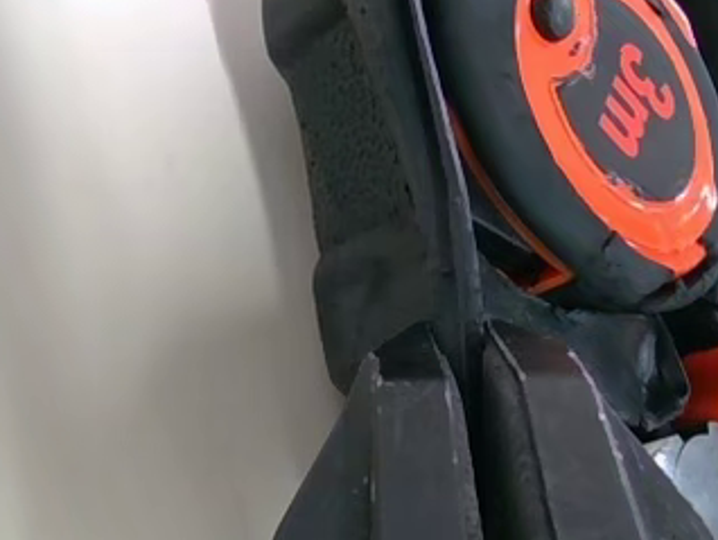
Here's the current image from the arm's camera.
depth of the point at <432, 459> ... 6.9 centimetres
the point at <328, 462> camera range ... 7.3 centimetres
farther from viewpoint the point at <337, 152> vs the point at <527, 516> ... the point at <337, 152>
the tape measure located at <601, 114> camera depth ... 11.8 centimetres
Distance (the point at <328, 462>, the tape measure located at <601, 114>) ... 6.7 centimetres
the point at <120, 50> z distance from camera ... 12.5 centimetres
the point at <378, 224> depth ... 10.6 centimetres
